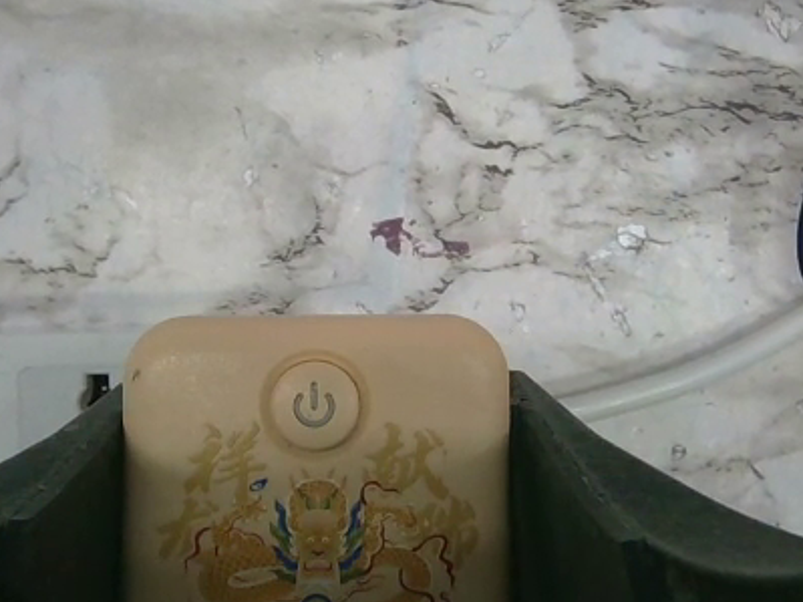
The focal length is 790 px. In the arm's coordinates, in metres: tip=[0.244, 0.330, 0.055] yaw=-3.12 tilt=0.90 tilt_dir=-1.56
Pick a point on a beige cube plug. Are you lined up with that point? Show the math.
Beige cube plug: pixel (316, 516)
Going straight down, the gripper lands at: (339, 394)
Offset right in the image ≈ -0.002 m
Offset up in the image ≈ -0.014 m
Image right, in the arm's axes = (cos(yaw), sin(yaw)) = (cos(-3.12), sin(-3.12)) = (-1.000, -0.022)
Image up, in the arm's axes = (-sin(yaw), cos(yaw)) = (0.022, -1.000)
Move = offset right × image right + offset up × image up = -0.002 × (-1.000, -0.022) + (-0.014) × (0.022, -1.000) = (0.002, 0.014) m
Target = tip + move = (0.244, 0.330) + (0.002, 0.014) = (0.246, 0.344) m
Distance to move = √(0.002² + 0.014²) = 0.014 m
Lined up (within 0.02 m)? 0.014 < 0.02, so yes
